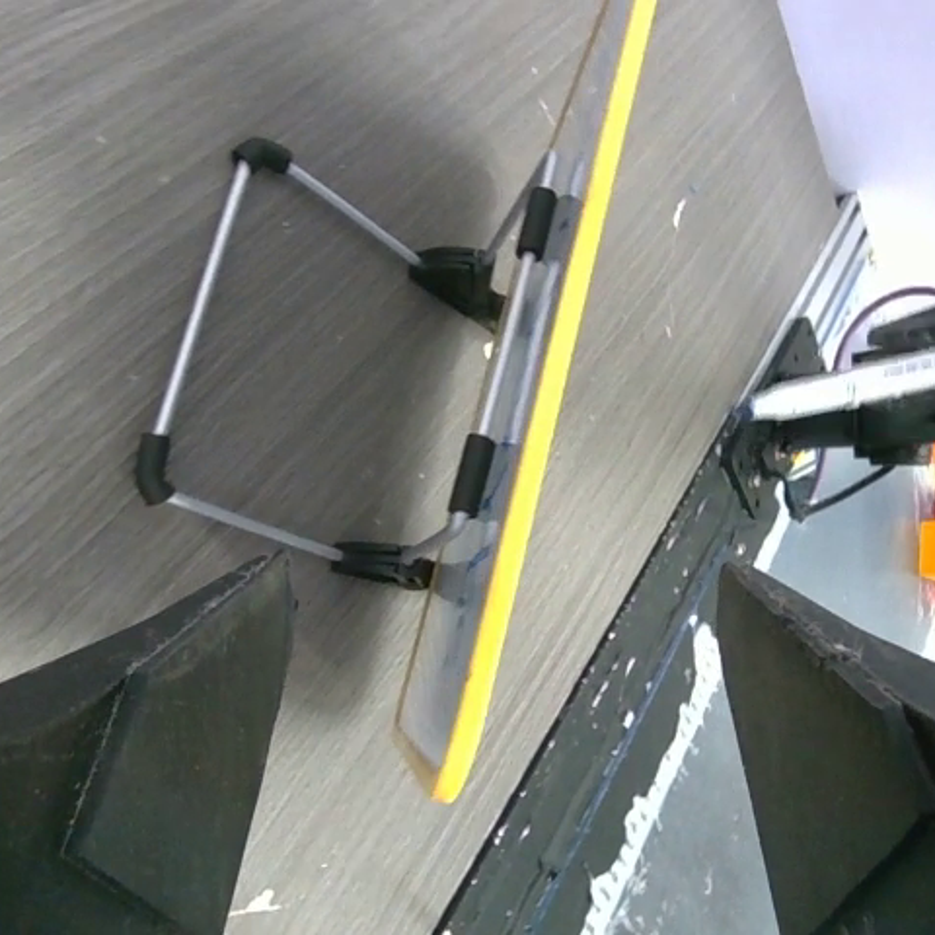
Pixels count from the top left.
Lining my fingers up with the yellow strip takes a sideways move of 1.3 in right.
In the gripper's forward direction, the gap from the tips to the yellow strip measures 5.5 in.
